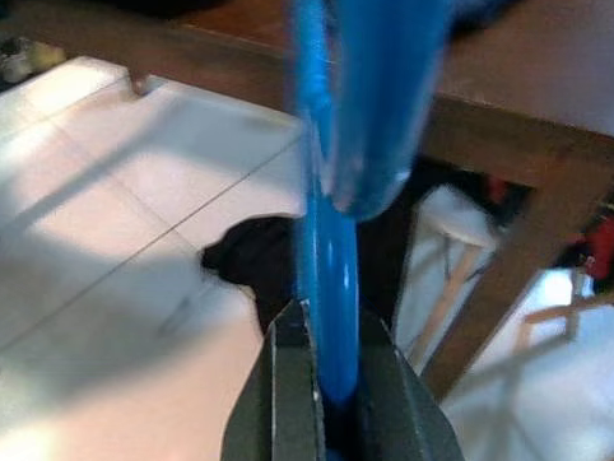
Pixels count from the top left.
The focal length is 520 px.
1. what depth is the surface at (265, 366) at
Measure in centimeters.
8.3
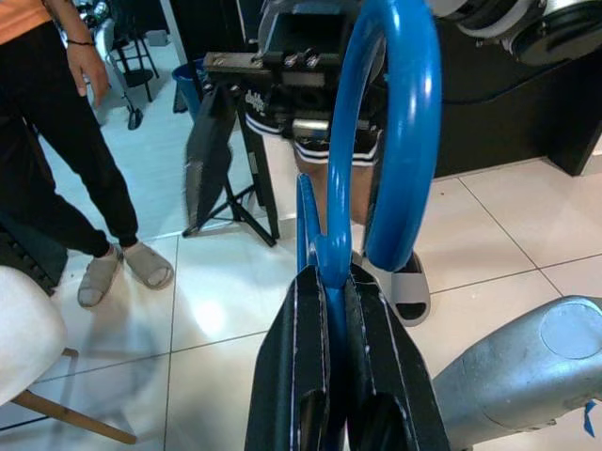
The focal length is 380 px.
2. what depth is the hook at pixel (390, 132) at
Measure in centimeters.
6.6
